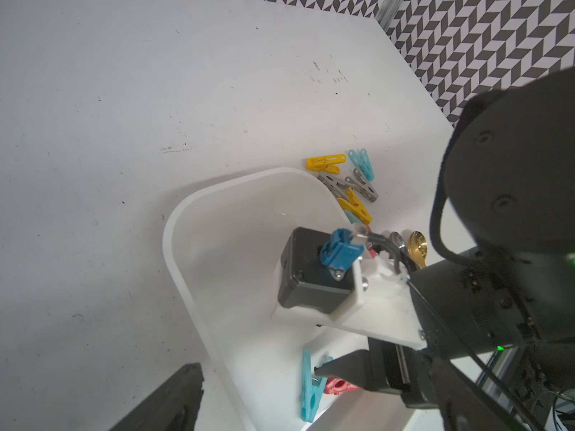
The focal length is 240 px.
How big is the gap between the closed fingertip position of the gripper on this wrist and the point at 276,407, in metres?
0.17

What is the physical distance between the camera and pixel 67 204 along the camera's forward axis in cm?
23.6

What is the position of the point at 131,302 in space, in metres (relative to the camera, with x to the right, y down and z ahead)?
(-0.136, 0.073, 0.217)

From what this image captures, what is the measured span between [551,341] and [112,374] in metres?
0.29

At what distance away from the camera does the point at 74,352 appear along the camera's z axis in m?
0.19

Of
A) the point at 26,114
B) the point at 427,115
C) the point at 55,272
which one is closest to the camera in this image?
the point at 55,272

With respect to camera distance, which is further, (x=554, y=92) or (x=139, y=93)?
(x=139, y=93)

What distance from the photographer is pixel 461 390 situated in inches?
2.54

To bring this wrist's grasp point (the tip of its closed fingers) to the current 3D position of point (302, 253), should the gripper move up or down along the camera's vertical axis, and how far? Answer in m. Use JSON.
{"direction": "up", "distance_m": 0.037}

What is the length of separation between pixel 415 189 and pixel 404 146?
102mm

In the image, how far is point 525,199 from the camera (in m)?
0.07

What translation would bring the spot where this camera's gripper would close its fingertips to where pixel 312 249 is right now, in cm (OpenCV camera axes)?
(0.7, -3.9, 2.8)

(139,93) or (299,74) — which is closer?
(139,93)

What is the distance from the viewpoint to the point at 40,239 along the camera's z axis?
8.57 inches

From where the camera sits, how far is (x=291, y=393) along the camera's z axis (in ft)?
0.74

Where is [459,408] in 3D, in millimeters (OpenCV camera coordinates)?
(48, 51, 62)

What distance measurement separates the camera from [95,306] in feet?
0.68

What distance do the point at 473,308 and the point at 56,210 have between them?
0.33 meters

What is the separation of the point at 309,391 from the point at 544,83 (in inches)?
10.22

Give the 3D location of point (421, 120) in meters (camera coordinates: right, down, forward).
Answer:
(0.324, -0.213, 0.571)

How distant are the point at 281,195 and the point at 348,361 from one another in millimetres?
180

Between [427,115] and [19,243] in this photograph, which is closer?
[19,243]

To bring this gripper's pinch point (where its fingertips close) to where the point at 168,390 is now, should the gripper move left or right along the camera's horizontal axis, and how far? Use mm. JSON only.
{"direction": "left", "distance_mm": 44}

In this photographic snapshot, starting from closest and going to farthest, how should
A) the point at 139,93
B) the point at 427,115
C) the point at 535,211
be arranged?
the point at 535,211
the point at 139,93
the point at 427,115

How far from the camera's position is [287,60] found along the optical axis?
470mm

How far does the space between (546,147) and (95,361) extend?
288mm

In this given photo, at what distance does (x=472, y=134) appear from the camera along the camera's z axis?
8.4cm
